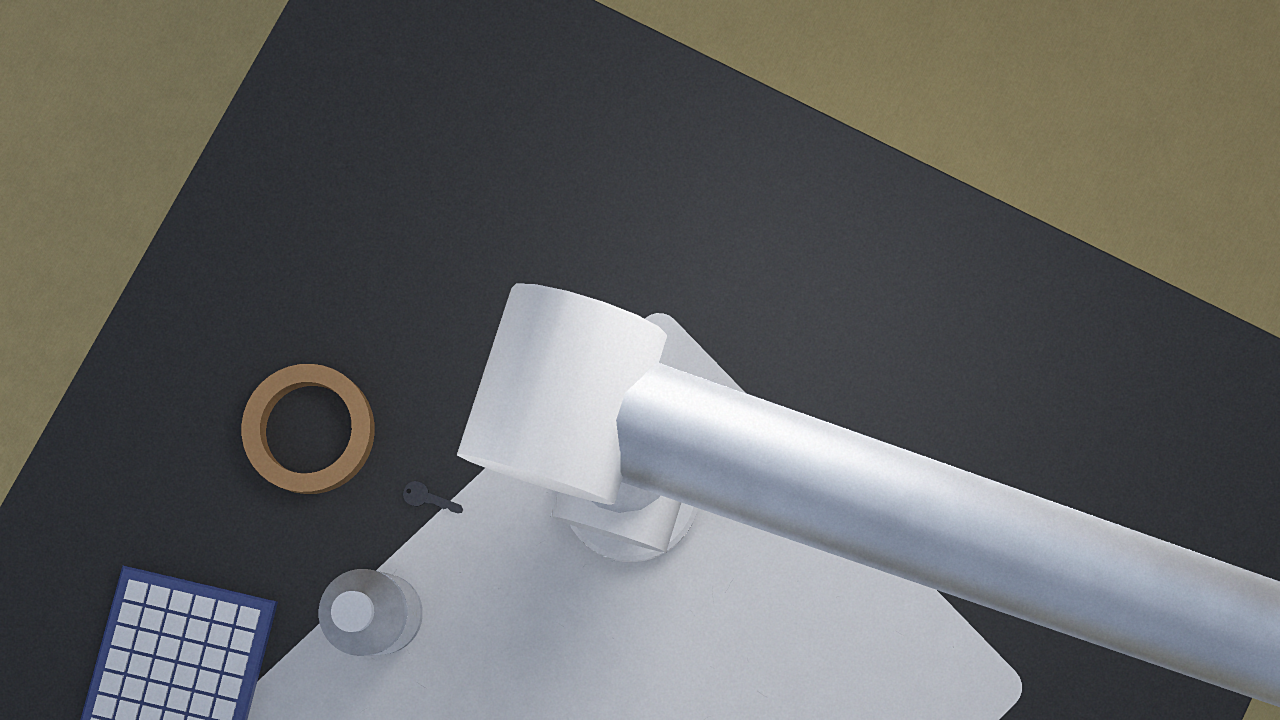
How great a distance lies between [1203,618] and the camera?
0.952m

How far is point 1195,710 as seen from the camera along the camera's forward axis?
4.748 ft

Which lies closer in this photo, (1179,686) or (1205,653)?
(1205,653)

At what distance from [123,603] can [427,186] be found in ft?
1.402

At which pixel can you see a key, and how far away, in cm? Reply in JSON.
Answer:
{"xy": [424, 496], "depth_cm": 147.4}

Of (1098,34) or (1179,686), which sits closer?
(1179,686)

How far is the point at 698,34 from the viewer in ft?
7.157

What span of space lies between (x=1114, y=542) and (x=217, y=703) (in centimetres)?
78.8

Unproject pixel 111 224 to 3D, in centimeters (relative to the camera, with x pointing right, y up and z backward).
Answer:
(-64.0, 16.4, -215.0)

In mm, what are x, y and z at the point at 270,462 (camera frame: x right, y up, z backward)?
(-303, -84, -1459)

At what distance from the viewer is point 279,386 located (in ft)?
4.819

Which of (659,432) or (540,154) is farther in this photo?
(540,154)

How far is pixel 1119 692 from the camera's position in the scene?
1450 mm

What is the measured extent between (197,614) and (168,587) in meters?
0.034

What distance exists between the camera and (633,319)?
0.909m

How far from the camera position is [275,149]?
1.525 meters

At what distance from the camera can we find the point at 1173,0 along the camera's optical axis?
218.4 centimetres

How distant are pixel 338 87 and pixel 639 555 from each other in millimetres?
481
